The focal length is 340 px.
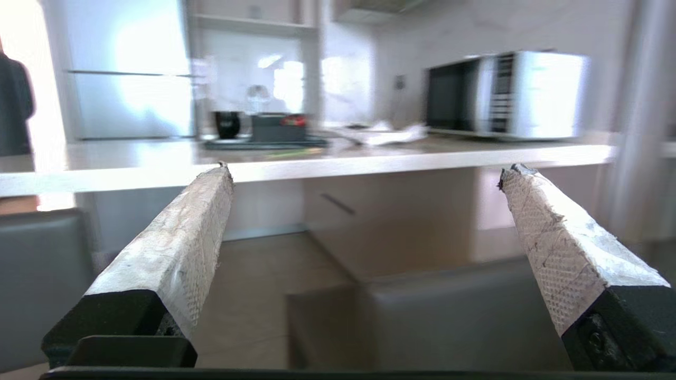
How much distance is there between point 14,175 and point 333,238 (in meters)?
1.638

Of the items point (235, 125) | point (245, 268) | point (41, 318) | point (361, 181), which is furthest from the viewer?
point (245, 268)

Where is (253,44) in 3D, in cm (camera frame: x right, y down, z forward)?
(-66.1, -115.5, 263.0)

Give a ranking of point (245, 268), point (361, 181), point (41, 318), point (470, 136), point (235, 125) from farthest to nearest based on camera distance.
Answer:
point (245, 268) → point (361, 181) → point (470, 136) → point (235, 125) → point (41, 318)

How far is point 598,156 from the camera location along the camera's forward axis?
1057mm

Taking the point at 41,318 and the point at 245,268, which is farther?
the point at 245,268

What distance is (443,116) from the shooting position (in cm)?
136.9

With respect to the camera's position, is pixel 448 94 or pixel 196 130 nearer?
pixel 448 94

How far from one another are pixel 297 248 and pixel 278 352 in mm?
1046

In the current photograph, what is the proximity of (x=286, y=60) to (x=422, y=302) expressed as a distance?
9.047 ft

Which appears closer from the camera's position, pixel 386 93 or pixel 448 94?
pixel 448 94

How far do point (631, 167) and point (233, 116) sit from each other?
126.0cm

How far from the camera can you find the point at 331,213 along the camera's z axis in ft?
6.768

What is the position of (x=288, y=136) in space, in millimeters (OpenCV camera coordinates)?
(-139, -155, 935)

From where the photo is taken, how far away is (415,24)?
2082 millimetres

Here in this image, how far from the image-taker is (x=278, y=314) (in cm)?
159.6

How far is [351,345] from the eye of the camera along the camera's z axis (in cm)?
56.7

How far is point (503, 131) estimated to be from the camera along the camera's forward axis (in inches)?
44.47

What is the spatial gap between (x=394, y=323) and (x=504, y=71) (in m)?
1.068

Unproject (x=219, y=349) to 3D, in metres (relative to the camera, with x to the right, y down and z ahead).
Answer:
(-0.477, 0.622, 1.353)

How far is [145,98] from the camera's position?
2005mm

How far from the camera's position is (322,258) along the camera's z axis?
221.3 centimetres

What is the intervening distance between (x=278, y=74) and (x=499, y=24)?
5.720 ft
